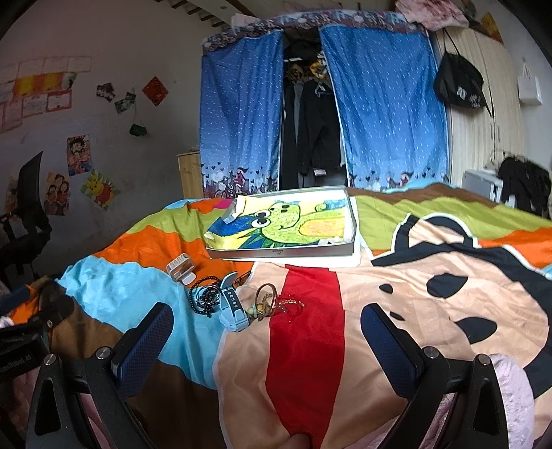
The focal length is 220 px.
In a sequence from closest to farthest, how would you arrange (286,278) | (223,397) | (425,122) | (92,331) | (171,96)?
(223,397) < (92,331) < (286,278) < (425,122) < (171,96)

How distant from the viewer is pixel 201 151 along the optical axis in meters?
1.491

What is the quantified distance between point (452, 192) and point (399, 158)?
22.82 inches

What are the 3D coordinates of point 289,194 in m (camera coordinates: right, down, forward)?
(0.040, -0.091, 0.680)

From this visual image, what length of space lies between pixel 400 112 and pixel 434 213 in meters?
0.835

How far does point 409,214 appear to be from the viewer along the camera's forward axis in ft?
1.728

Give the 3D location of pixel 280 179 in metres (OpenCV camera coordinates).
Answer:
(0.031, -0.287, 1.427)

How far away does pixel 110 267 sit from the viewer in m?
0.489

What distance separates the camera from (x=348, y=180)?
4.218 ft

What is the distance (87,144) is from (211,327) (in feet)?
7.278

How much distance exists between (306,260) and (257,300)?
0.514 ft

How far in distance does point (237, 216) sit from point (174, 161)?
2.365m

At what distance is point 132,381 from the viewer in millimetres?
55

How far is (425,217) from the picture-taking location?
517mm

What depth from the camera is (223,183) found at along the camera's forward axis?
1.559 m

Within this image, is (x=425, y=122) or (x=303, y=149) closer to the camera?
(x=425, y=122)

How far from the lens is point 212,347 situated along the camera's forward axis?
0.927ft

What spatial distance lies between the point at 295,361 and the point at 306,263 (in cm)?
25.5

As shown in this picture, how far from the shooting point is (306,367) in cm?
24.2

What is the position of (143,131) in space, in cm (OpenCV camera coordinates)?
(-147.0, -108.0, 204.5)

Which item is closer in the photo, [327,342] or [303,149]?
[327,342]

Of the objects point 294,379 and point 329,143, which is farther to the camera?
point 329,143

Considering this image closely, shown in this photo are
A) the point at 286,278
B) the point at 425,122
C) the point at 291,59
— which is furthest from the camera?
the point at 291,59
